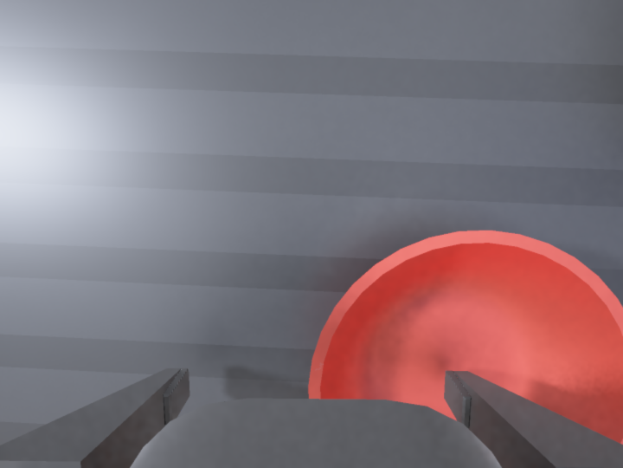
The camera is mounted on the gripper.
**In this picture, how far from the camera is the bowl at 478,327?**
about 11.3 centimetres

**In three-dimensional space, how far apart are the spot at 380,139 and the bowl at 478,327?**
about 6.3 centimetres

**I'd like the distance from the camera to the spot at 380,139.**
about 11.2 centimetres

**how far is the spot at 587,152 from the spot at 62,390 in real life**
about 17.7 centimetres

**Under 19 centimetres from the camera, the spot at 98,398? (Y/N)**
Y

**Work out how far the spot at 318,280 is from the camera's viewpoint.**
about 11.7 centimetres

